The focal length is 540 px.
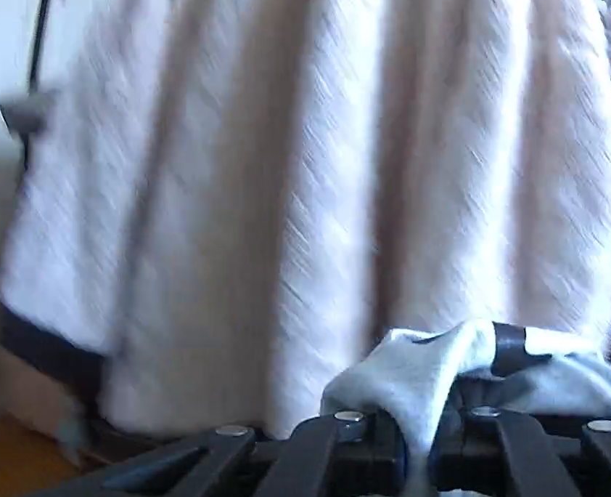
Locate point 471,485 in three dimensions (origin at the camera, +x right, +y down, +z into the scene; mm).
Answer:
(31, 46, 94)

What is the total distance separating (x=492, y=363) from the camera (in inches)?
5.28

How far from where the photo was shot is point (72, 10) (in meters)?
1.754

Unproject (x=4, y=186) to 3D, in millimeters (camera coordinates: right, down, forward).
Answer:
(-959, -201, 1514)

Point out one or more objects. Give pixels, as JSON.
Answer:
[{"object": "light grey garment", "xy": [444, 370]}]

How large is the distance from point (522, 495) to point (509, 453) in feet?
0.051

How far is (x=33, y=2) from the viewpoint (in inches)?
62.50

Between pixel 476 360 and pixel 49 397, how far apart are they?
1347mm

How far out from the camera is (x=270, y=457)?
0.093m

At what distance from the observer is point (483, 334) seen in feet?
0.443

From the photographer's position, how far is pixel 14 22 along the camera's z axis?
5.011ft

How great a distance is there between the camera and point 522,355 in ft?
0.450

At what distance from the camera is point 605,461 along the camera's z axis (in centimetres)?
7.4

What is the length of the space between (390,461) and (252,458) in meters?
0.026
